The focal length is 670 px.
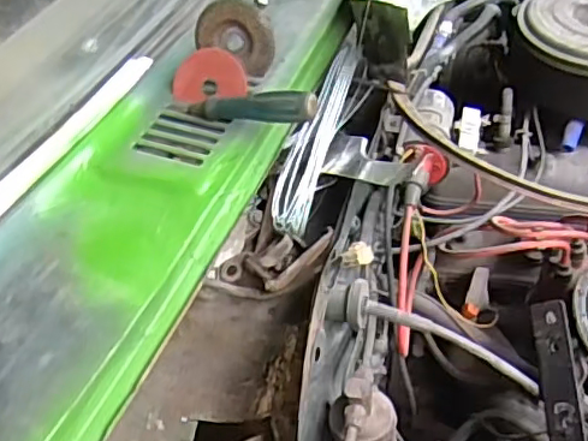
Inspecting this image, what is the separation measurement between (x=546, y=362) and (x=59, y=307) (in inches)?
17.33

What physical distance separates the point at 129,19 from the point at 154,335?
0.376 m

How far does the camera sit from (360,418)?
0.597 metres

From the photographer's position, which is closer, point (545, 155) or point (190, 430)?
point (190, 430)

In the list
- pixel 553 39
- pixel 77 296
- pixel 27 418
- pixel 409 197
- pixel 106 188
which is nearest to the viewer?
pixel 27 418

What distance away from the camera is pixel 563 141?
0.835m

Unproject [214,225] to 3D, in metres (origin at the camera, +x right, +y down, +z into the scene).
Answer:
(-0.066, 0.004, 0.563)

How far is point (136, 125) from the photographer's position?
1.996 feet

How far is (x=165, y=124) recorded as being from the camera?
2.015 ft

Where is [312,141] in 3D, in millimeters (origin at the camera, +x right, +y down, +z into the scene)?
(17, -76, 640)

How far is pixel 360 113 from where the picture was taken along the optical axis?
71.9 centimetres

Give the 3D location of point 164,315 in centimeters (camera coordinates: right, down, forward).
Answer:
(-9.8, 7.1, 50.7)

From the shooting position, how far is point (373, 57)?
0.700 metres

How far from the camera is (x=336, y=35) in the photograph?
75.9cm

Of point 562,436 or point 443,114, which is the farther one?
point 443,114

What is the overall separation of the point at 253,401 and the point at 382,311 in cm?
14.7

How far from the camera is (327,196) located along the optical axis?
694mm

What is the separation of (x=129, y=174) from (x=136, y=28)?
0.668 ft

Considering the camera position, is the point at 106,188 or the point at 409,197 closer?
the point at 106,188

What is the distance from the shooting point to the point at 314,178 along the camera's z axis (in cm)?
65.3

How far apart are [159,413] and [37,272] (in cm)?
17.1

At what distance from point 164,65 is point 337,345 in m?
0.330

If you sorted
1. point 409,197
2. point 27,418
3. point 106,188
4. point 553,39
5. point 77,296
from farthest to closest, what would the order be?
1. point 553,39
2. point 409,197
3. point 106,188
4. point 77,296
5. point 27,418
